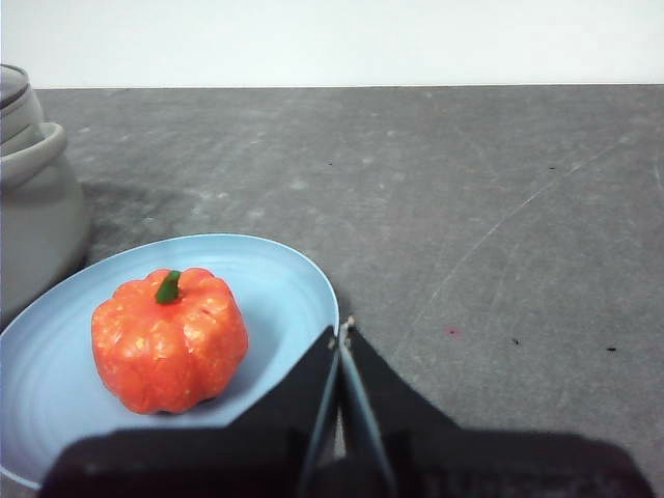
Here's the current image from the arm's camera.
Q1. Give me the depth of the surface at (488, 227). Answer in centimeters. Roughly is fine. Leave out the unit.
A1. 39

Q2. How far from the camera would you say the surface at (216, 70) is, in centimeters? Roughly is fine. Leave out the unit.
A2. 78

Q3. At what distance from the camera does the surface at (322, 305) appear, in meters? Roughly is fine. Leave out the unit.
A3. 0.30

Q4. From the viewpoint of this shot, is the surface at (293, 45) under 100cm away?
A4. yes

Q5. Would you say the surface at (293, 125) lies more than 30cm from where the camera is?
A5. yes

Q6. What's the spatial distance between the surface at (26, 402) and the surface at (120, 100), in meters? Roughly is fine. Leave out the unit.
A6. 0.63

